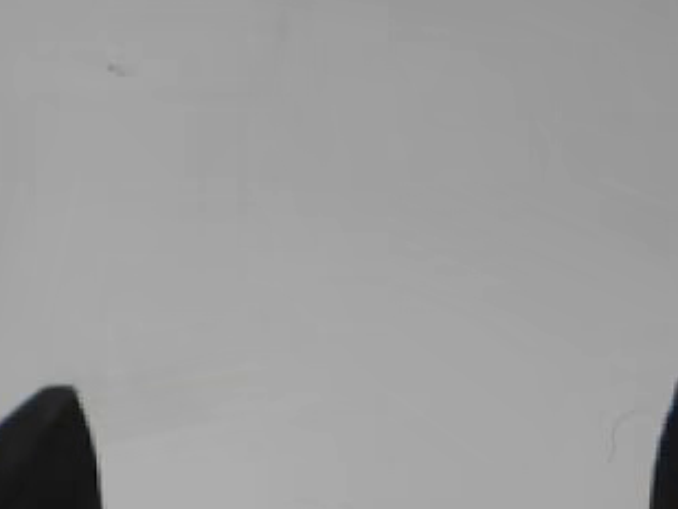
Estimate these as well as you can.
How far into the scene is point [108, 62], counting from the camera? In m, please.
Roughly 0.472 meters.
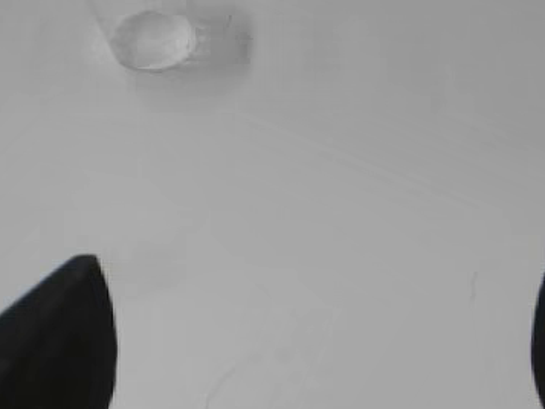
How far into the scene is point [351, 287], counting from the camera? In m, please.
Roughly 0.364 meters.
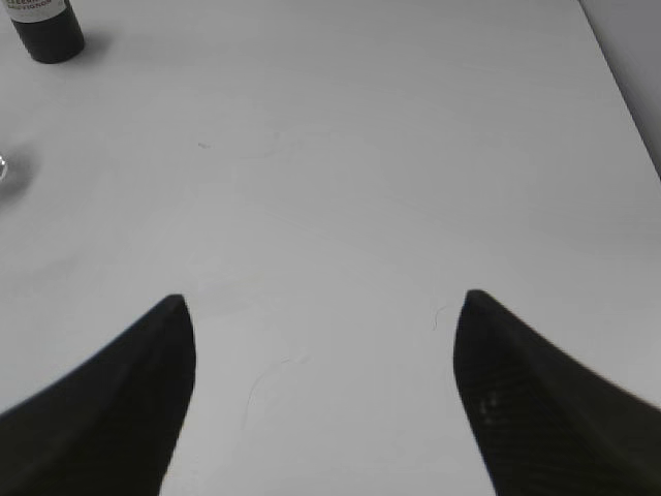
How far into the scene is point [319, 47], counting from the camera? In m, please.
Roughly 0.554 meters.
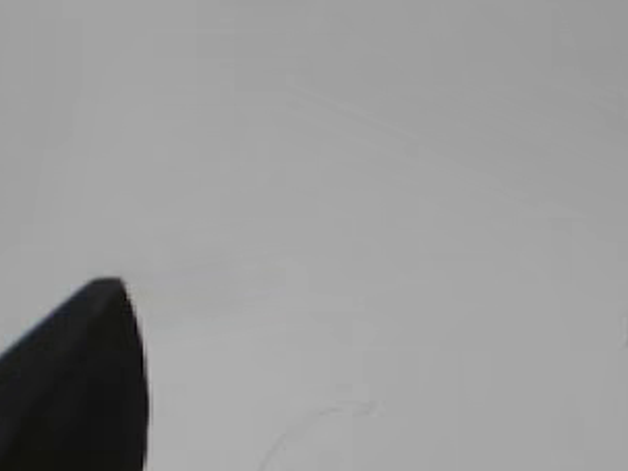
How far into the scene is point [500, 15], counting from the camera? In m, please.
Roughly 0.437 meters.
